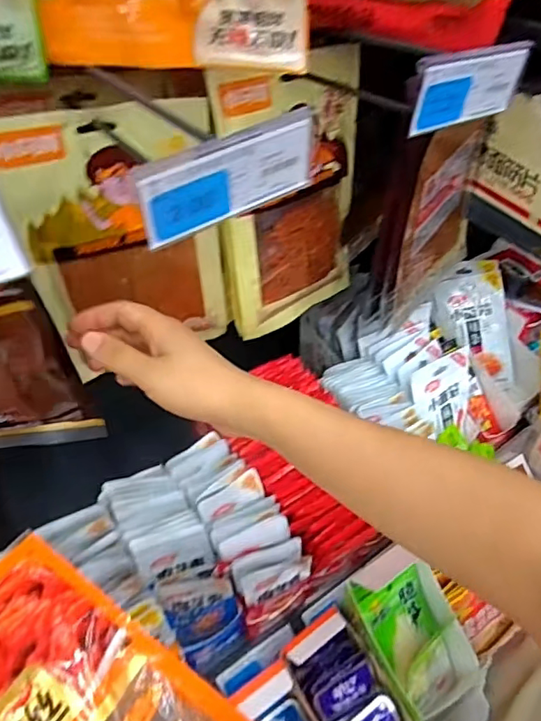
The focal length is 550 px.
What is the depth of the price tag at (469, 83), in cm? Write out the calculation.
Endpoints: (409, 137), (529, 43)
Real size ≈ 9.6 cm
Size in pixels = sqrt((529 - 409)^2 + (137 - 43)^2) = 152 px
Distance = focal length * real size / size in pixels = 550 * 9.6 / 152 = 34.7 cm
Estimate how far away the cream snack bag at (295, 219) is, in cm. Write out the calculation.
Endpoints: (241, 68), (265, 335)
Real size ≈ 26.5 cm
Size in pixels = sqrt((265 - 241)^2 + (335 - 68)^2) = 268 px
Distance = focal length * real size / size in pixels = 550 * 26.5 / 268 = 54.4 cm
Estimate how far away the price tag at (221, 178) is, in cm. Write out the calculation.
Endpoints: (139, 208), (313, 142)
Real size ≈ 9.3 cm
Size in pixels = sqrt((313 - 139)^2 + (208 - 142)^2) = 186 px
Distance = focal length * real size / size in pixels = 550 * 9.3 / 186 = 27.5 cm
